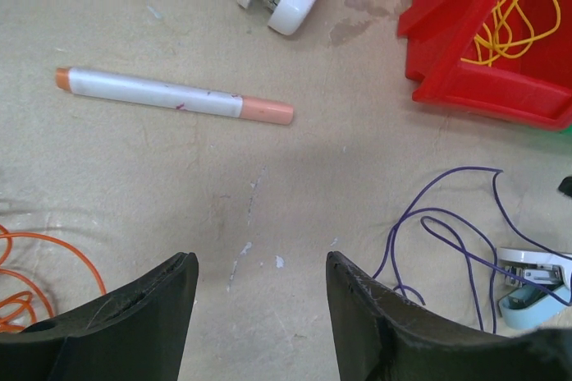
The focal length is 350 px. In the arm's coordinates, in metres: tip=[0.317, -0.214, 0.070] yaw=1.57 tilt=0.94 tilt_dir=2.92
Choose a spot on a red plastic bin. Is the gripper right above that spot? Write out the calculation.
Red plastic bin: at (537, 89)
Going straight down, the gripper lands at: (235, 251)
Gap right in the image ≈ 0.179 m
Gap up in the image ≈ 0.099 m
Image right, in the arm's axes = (cos(yaw), sin(yaw)) = (cos(1.57), sin(1.57)) = (0.001, 1.000)
Image up, in the arm's axes = (-sin(yaw), cos(yaw)) = (-1.000, 0.001)
Move = gap right × image right + gap up × image up = 0.179 × (0.001, 1.000) + 0.099 × (-1.000, 0.001) = (-0.099, 0.179) m
New position = tip + move = (0.317, -0.214) + (-0.099, 0.179) = (0.218, -0.035) m
Distance to move = √((-0.099)² + 0.179²) = 0.205 m
Lined up (within 0.02 m)? 0.205 ≥ 0.02, so no
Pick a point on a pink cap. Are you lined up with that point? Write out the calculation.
Pink cap: at (262, 110)
Going straight down, the gripper lands at: (235, 251)
Gap right in the image ≈ 0.012 m
Gap up in the image ≈ 0.080 m
Image right, in the arm's axes = (cos(yaw), sin(yaw)) = (cos(1.57), sin(1.57)) = (0.001, 1.000)
Image up, in the arm's axes = (-sin(yaw), cos(yaw)) = (-1.000, 0.001)
Move = gap right × image right + gap up × image up = 0.012 × (0.001, 1.000) + 0.080 × (-1.000, 0.001) = (-0.080, 0.012) m
New position = tip + move = (0.317, -0.214) + (-0.080, 0.012) = (0.237, -0.202) m
Distance to move = √((-0.080)² + 0.012²) = 0.081 m
Lined up (within 0.02 m)? 0.081 ≥ 0.02, so no
